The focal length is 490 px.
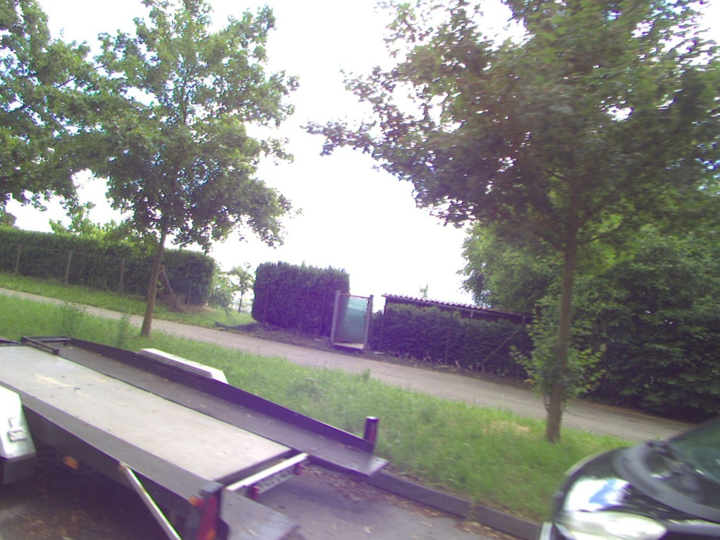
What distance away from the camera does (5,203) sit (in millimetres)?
14234

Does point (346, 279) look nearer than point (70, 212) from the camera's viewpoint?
No

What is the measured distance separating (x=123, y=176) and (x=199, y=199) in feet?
5.19

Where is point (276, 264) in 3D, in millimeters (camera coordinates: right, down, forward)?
(-3021, -203, 17320)

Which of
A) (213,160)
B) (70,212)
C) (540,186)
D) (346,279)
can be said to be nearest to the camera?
(540,186)

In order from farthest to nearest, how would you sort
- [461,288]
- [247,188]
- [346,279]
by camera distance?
[461,288] > [346,279] > [247,188]

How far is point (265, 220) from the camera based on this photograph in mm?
8772

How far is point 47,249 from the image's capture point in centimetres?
2167

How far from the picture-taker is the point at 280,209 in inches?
388

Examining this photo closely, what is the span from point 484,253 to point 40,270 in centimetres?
1956

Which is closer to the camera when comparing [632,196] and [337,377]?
[632,196]

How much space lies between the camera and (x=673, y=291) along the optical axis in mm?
12154

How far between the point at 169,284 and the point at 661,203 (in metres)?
16.8

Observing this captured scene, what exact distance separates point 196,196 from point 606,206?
6449mm

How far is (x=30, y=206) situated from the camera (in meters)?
14.7

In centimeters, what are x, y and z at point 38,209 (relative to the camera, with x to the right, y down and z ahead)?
(-1016, -186, 1483)

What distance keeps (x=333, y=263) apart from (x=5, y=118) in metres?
9.77

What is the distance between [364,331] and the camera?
15653 mm

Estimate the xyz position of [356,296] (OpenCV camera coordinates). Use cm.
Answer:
(-14, 83, 1581)

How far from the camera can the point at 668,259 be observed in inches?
473

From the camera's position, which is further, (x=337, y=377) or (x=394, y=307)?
(x=394, y=307)

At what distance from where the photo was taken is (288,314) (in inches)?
652

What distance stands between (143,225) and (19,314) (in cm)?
294
